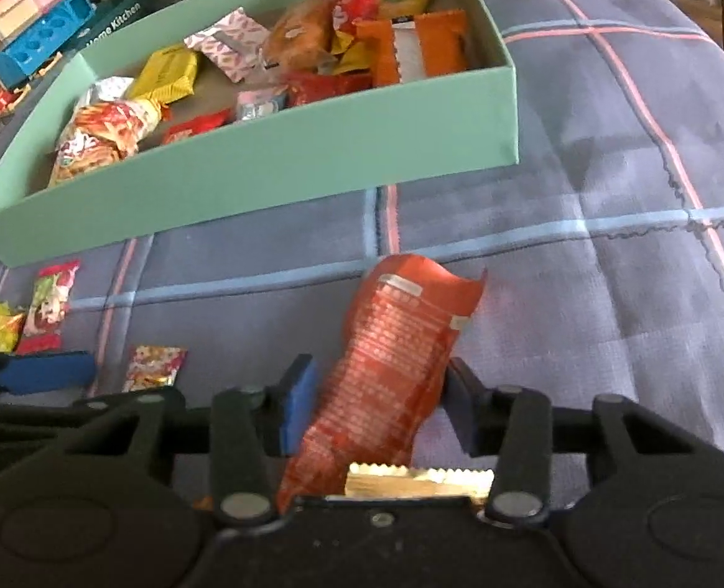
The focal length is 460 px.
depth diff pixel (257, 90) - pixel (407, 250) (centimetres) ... 8.7
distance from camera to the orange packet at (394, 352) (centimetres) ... 14.5
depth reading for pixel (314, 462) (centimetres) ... 13.3
